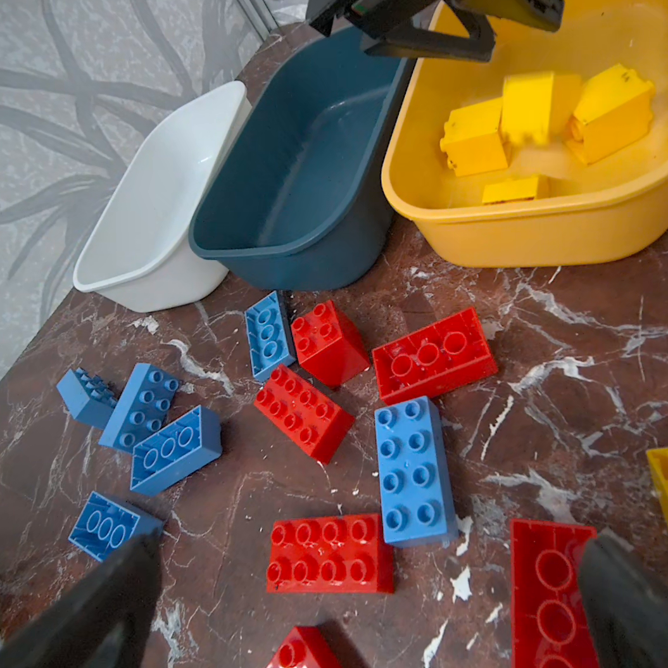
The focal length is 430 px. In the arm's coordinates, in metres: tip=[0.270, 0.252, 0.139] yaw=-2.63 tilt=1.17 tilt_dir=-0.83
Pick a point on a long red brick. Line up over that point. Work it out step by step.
Long red brick: pixel (551, 607)
Spot straight below the gripper: (499, 603)
Gap right in the image: about 0.024 m
Gap up in the image: about -0.003 m
Image right, in the arm's axes = (cos(yaw), sin(yaw)) = (cos(-2.63), sin(-2.63)) = (-0.872, -0.490)
Image up, in the arm's axes = (-sin(yaw), cos(yaw)) = (0.490, -0.872)
Move = gap right * image right + gap up * image up = 0.024 * (-0.872, -0.490) + (-0.003) * (0.490, -0.872) = (-0.022, -0.009) m
Goal = tip + move = (0.270, 0.252) + (-0.022, -0.009) = (0.248, 0.243) m
Distance to move = sqrt((-0.022)^2 + (-0.009)^2) = 0.024 m
Lined up before moving (within 0.02 m)? 0.024 >= 0.02, so no
